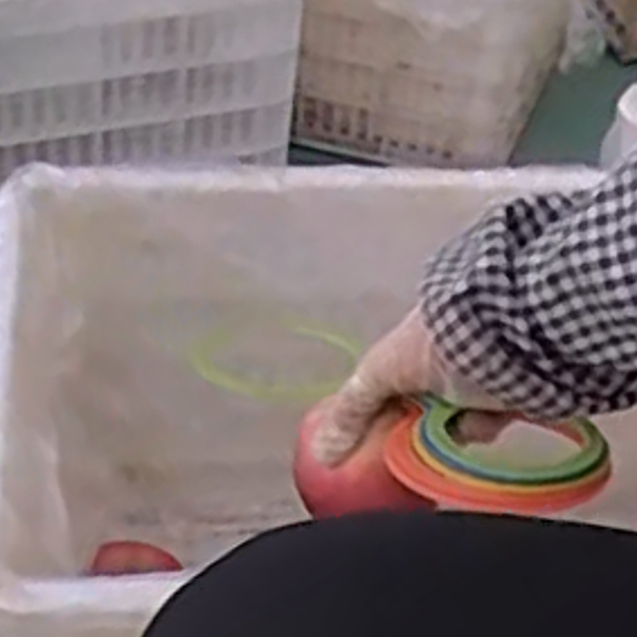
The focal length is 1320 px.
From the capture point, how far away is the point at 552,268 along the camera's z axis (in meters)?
0.57

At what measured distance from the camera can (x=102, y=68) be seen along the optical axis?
1.08 metres

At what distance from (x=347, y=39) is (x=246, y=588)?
3.514 feet

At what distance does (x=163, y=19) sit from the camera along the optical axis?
1083mm

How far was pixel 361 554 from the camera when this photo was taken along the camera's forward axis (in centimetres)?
35.6

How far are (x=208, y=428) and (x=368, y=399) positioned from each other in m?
0.28

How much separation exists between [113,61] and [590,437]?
2.004 feet

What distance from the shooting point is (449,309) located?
0.60 metres

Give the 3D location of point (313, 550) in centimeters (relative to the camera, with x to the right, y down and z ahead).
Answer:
(-0.1, 6.3, 35.6)

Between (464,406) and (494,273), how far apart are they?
84mm

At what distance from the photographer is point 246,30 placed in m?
1.12

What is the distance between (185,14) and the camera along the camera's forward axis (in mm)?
1089

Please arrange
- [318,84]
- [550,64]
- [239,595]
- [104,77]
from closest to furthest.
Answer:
[239,595]
[104,77]
[318,84]
[550,64]

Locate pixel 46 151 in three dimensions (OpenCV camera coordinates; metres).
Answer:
(-0.227, -0.139, 1.103)

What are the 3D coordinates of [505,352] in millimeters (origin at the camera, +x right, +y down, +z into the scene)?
(83, 15, 596)

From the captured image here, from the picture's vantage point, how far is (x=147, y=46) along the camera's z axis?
1090 millimetres

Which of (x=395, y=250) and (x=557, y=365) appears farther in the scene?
(x=395, y=250)

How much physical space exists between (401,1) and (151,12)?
299mm

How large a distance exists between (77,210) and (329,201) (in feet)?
0.50

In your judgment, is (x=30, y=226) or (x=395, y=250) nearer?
(x=30, y=226)

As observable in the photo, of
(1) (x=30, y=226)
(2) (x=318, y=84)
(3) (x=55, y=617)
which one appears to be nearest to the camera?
(3) (x=55, y=617)

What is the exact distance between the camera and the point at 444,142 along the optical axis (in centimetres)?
140.2
